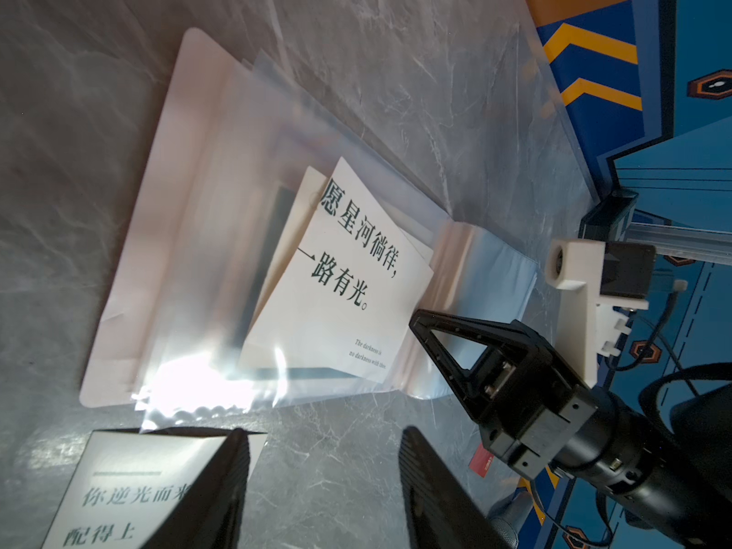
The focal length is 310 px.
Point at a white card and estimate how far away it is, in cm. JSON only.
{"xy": [353, 282], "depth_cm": 17.8}
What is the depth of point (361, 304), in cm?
18.7
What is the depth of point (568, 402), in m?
0.175
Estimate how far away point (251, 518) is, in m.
0.198
